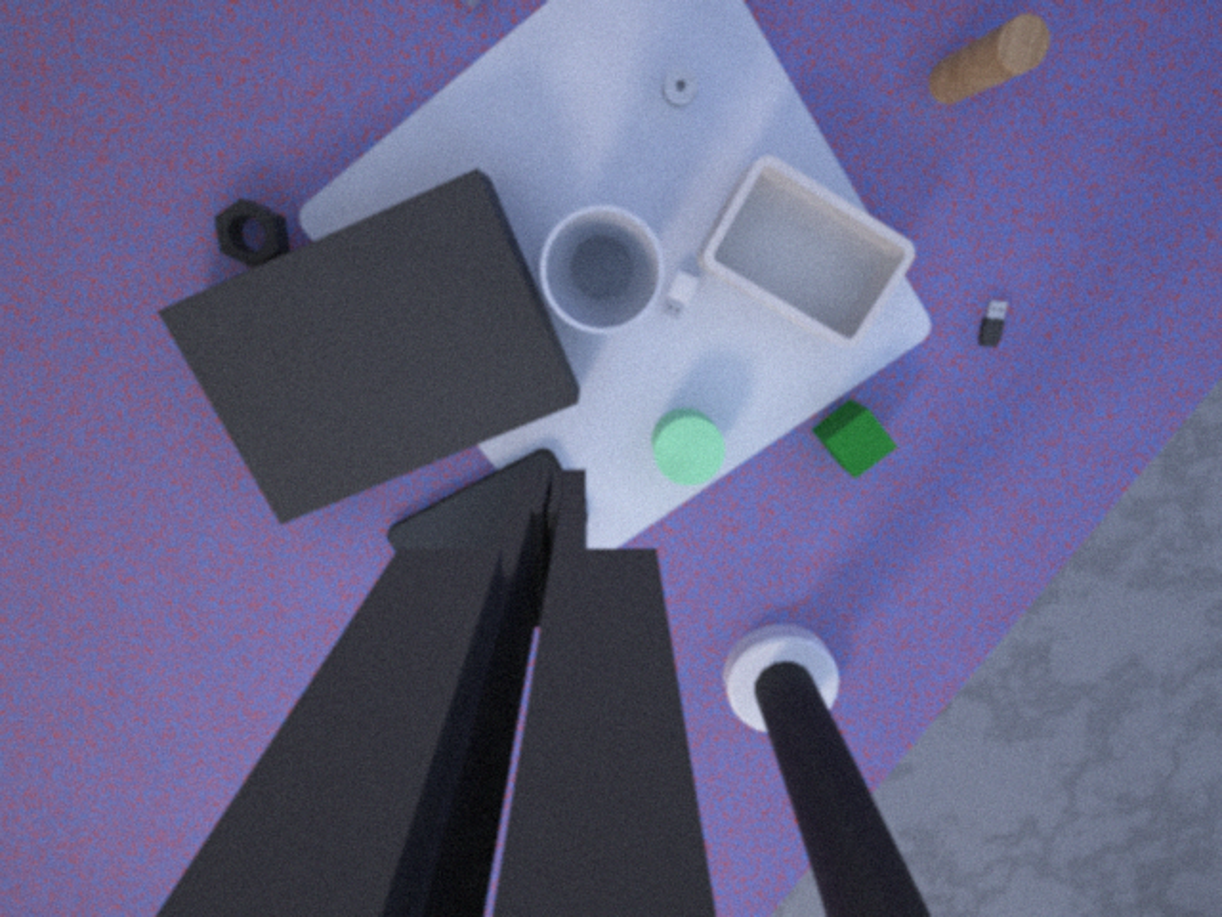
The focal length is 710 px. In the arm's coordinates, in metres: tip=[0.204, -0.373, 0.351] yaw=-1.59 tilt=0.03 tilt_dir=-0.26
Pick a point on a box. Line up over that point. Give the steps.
Box: pixel (377, 348)
Where the gripper would land: (586, 336)
Gap right in the picture ≈ -0.134 m
Gap up in the picture ≈ -0.002 m
Picture right, in the arm's axes = (cos(yaw), sin(yaw)) = (cos(-1.59), sin(-1.59)) = (-0.019, -1.000)
Picture up, in the arm's axes = (-sin(yaw), cos(yaw)) = (1.000, -0.019)
Move = gap right * picture right + gap up * picture up = -0.134 * (-0.019, -1.000) + (-0.002) * (1.000, -0.019) = (0.001, 0.134) m
Target = tip + move = (0.204, -0.373) + (0.001, 0.134) = (0.205, -0.239) m
Length of the move = sqrt(0.001^2 + 0.134^2) = 0.134 m
Lined up to begin with (within 0.02 m)? 0.134 >= 0.02, so no
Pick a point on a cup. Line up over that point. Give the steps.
Cup: pixel (602, 270)
Where the gripper would land: (586, 336)
Gap right in the picture ≈ 0.012 m
Gap up in the picture ≈ 0.045 m
Picture right, in the arm's axes = (cos(yaw), sin(yaw)) = (cos(-1.59), sin(-1.59)) = (-0.019, -1.000)
Picture up, in the arm's axes = (-sin(yaw), cos(yaw)) = (1.000, -0.019)
Move = gap right * picture right + gap up * picture up = 0.012 * (-0.019, -1.000) + 0.045 * (1.000, -0.019) = (0.045, -0.013) m
Target = tip + move = (0.204, -0.373) + (0.045, -0.013) = (0.249, -0.386) m
Length of the move = sqrt(0.045^2 + (-0.013)^2) = 0.047 m
Lined up to begin with (within 0.02 m)? 0.047 >= 0.02, so no
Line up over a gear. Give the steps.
Gear: pixel (680, 79)
Where the gripper would land: (586, 336)
Gap right in the picture ≈ 0.063 m
Gap up in the picture ≈ 0.164 m
Picture right, in the arm's axes = (cos(yaw), sin(yaw)) = (cos(-1.59), sin(-1.59)) = (-0.019, -1.000)
Picture up, in the arm's axes = (-sin(yaw), cos(yaw)) = (1.000, -0.019)
Move = gap right * picture right + gap up * picture up = 0.063 * (-0.019, -1.000) + 0.164 * (1.000, -0.019) = (0.163, -0.066) m
Target = tip + move = (0.204, -0.373) + (0.163, -0.066) = (0.367, -0.439) m
Length of the move = sqrt(0.163^2 + (-0.066)^2) = 0.176 m
Lined up to begin with (within 0.02 m)? 0.176 >= 0.02, so no
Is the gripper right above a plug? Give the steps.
Plug: pixel (680, 293)
Where the gripper would land: (586, 336)
Gap right in the picture ≈ 0.066 m
Gap up in the picture ≈ 0.030 m
Picture right, in the arm's axes = (cos(yaw), sin(yaw)) = (cos(-1.59), sin(-1.59)) = (-0.019, -1.000)
Picture up, in the arm's axes = (-sin(yaw), cos(yaw)) = (1.000, -0.019)
Move = gap right * picture right + gap up * picture up = 0.066 * (-0.019, -1.000) + 0.030 * (1.000, -0.019) = (0.029, -0.067) m
Target = tip + move = (0.204, -0.373) + (0.029, -0.067) = (0.233, -0.440) m
Length of the move = sqrt(0.029^2 + (-0.067)^2) = 0.073 m
Lined up (within 0.02 m)? 0.073 >= 0.02, so no
